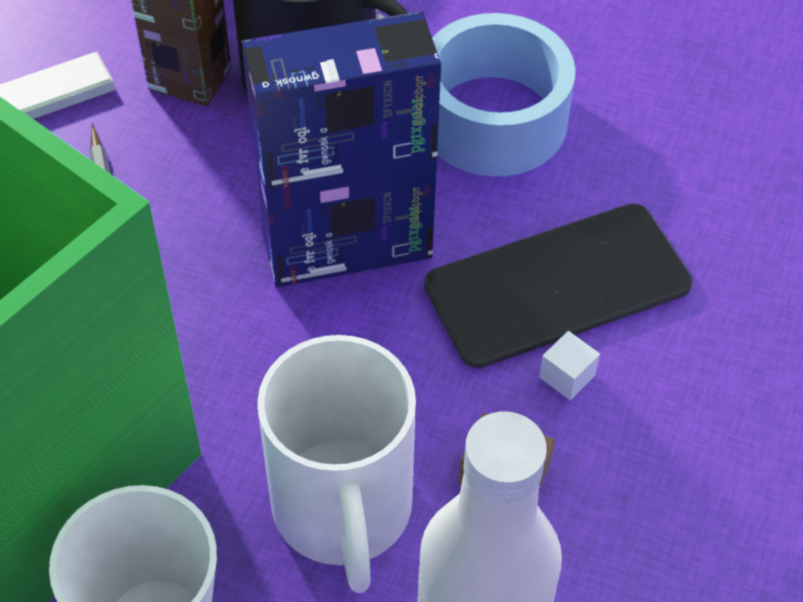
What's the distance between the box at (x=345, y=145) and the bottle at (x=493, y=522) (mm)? 282mm
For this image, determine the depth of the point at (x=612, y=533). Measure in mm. 778mm
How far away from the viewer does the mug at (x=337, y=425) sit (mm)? 791mm
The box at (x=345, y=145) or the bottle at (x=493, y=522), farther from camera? the box
